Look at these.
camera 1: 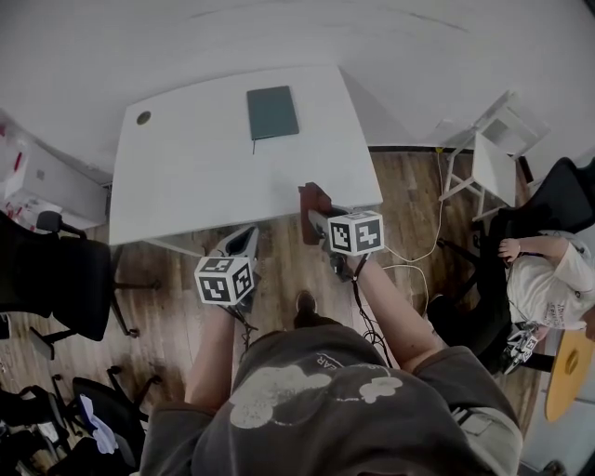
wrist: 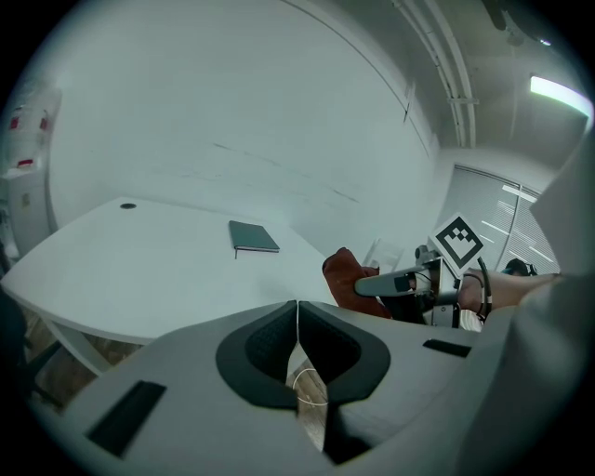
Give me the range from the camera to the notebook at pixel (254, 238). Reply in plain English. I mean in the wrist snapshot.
Estimated at 49.2 cm.

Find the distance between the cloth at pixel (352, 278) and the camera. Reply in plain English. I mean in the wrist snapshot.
About 20.6 cm from the camera.

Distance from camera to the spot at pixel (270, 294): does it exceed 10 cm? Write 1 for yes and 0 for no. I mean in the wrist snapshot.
1

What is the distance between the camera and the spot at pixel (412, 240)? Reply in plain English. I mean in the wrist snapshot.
190.4 cm.

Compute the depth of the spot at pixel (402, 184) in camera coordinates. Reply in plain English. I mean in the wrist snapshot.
Roughly 132.0 cm.

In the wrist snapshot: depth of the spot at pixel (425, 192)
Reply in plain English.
Maybe 174.6 cm.

